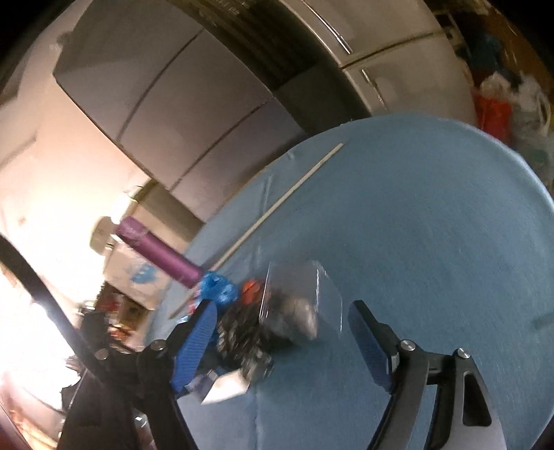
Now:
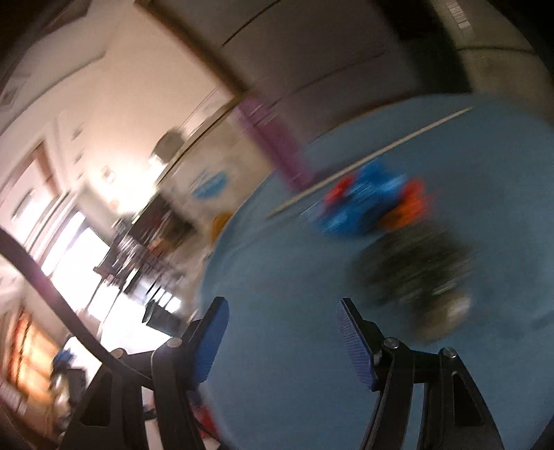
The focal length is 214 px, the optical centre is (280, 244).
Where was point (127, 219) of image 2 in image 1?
[86, 307]
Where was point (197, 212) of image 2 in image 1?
[143, 296]
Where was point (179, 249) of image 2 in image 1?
[138, 330]
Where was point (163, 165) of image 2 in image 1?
[102, 256]
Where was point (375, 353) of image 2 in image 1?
on the gripper
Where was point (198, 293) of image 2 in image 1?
hidden
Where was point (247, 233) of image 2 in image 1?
[161, 333]
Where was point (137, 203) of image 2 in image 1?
[92, 291]
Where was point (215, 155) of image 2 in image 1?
hidden
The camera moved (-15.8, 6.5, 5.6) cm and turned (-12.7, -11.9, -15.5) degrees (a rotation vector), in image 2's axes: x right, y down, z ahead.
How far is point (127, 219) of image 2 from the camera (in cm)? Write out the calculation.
Match in image 1: (86, 307)
Lens distortion: too large to triangulate
Depth by eye ≈ 391.0 cm
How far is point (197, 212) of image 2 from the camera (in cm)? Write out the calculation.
Match in image 1: (143, 296)
Lens distortion: too large to triangulate
Depth by eye ≈ 163.1 cm
